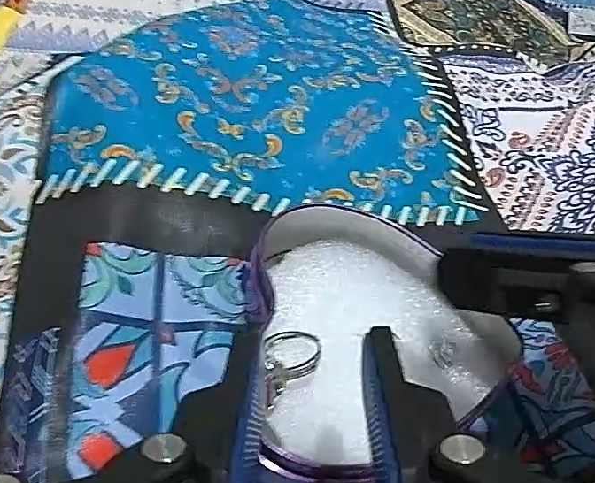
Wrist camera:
distance from the surface at (23, 30) to the surface at (407, 79) is roughly 13.3 inches
Of the two, the surface at (23, 30) and the surface at (431, 311), the one nearest the camera is the surface at (431, 311).
From the camera's viewpoint, the closer of the surface at (322, 377) and the surface at (247, 479) is the surface at (247, 479).
